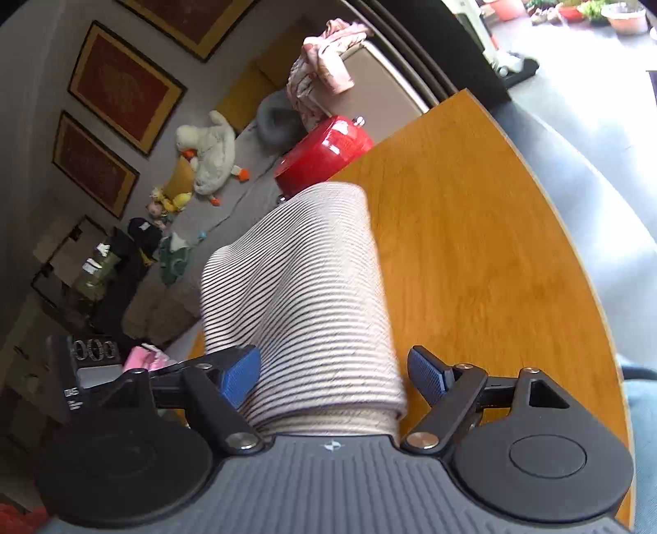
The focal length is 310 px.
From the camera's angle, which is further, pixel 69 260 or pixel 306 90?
pixel 69 260

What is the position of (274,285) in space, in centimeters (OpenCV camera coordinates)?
(-3.2, 0.4, 16.8)

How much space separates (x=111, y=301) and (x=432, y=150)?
9.558 feet

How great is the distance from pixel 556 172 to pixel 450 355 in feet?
3.185

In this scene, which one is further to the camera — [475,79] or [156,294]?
[156,294]

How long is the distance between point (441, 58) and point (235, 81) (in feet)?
3.887

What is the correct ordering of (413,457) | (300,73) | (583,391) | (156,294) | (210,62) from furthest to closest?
(156,294) → (210,62) → (300,73) → (583,391) → (413,457)

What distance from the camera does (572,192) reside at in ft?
2.207

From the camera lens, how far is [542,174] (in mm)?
789

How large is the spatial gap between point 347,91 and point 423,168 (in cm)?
65.6

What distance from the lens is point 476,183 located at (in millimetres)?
211

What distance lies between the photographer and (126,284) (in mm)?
2421

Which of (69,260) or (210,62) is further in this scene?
(69,260)

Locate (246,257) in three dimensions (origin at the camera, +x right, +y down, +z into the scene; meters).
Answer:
(-0.057, -0.014, 0.200)

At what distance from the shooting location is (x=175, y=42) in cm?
129.6

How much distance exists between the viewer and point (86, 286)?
7.589ft

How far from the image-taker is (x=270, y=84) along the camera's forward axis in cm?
144.5

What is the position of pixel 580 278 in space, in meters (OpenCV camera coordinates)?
(0.120, 0.000, 0.112)

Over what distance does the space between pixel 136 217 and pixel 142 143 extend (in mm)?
807

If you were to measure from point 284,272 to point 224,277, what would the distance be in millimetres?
59

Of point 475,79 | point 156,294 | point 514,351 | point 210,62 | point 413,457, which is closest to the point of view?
point 413,457

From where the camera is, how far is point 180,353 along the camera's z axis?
1.031 meters

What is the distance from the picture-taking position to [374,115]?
0.815 m
